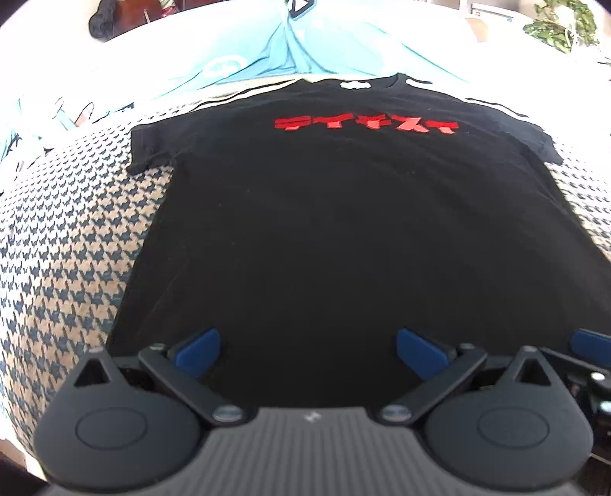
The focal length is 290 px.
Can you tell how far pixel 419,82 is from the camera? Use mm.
About 363 mm.
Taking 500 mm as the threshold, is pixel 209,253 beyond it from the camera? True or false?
false
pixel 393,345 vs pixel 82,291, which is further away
pixel 82,291
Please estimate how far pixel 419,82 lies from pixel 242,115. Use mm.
281 mm or so.
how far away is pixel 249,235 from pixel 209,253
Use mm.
Just about 31 mm.
